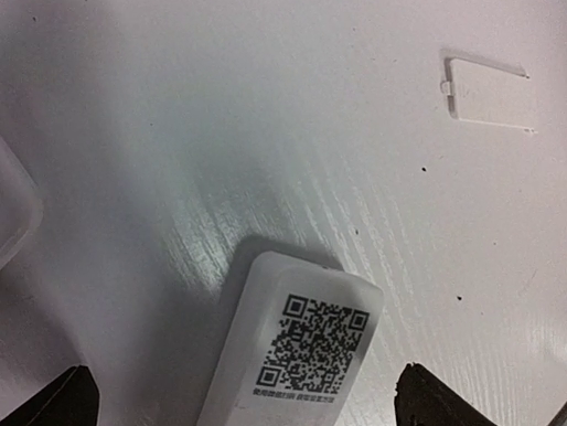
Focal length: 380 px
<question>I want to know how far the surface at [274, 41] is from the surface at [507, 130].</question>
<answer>11.0 centimetres</answer>
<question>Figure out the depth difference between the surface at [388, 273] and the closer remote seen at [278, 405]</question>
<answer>3.3 centimetres</answer>
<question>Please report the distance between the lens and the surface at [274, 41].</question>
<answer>10.2 centimetres</answer>
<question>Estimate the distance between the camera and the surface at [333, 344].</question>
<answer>9.4 centimetres</answer>
